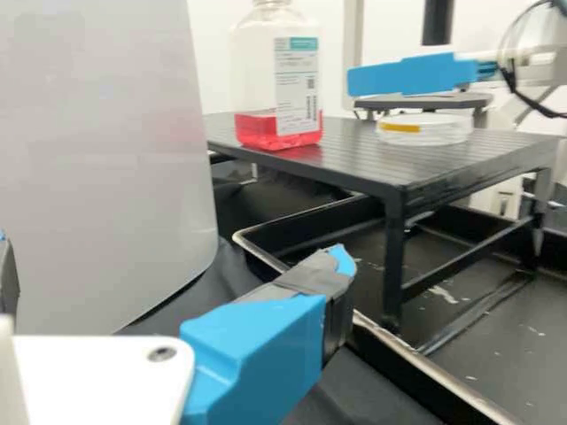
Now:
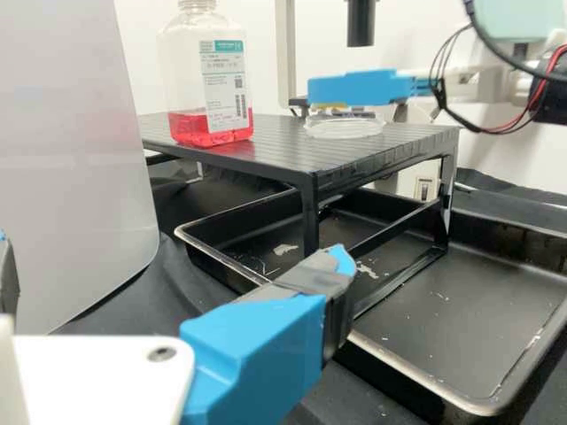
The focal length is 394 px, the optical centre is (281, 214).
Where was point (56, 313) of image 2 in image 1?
[115, 316]
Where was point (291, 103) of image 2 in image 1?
[357, 105]
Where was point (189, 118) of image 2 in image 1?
[257, 119]
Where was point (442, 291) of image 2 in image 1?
[534, 324]
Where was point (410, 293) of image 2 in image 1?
[495, 323]
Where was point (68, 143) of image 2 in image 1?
[137, 143]
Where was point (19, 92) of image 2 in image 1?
[92, 89]
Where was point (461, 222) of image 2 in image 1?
[557, 245]
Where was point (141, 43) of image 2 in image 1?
[202, 44]
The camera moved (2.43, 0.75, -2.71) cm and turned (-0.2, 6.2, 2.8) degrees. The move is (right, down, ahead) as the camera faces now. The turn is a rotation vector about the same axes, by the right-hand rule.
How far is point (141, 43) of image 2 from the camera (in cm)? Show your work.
In image 1: (202, 44)
Lens distortion: small
Without the rotation = (202, 44) rotated by (0.2, -6.2, -2.8) degrees = (148, 43)
Parallax in x = 148 - 141 = 7 px, too small to triangulate
Depth ~ 106.0 cm
